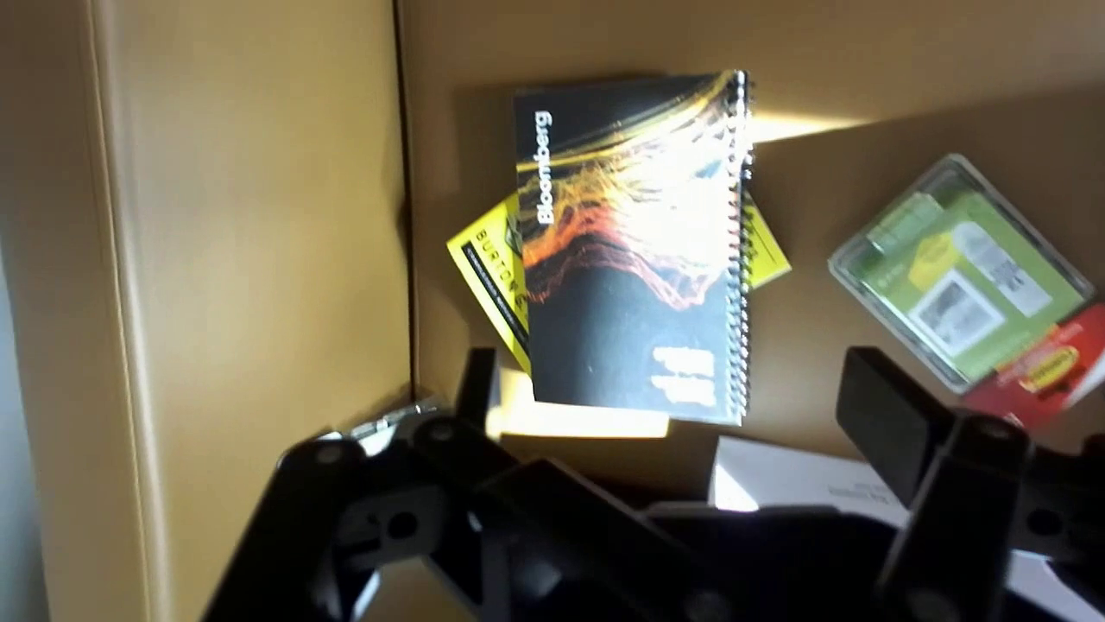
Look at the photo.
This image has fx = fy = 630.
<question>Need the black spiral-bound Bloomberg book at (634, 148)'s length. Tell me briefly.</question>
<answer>End to end, the black spiral-bound Bloomberg book at (634, 148) spans about 22.1 centimeters.</answer>
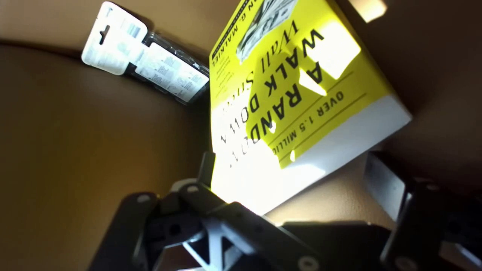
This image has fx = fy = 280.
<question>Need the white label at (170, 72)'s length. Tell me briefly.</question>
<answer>End to end, the white label at (170, 72) spans about 9.4 centimeters.</answer>
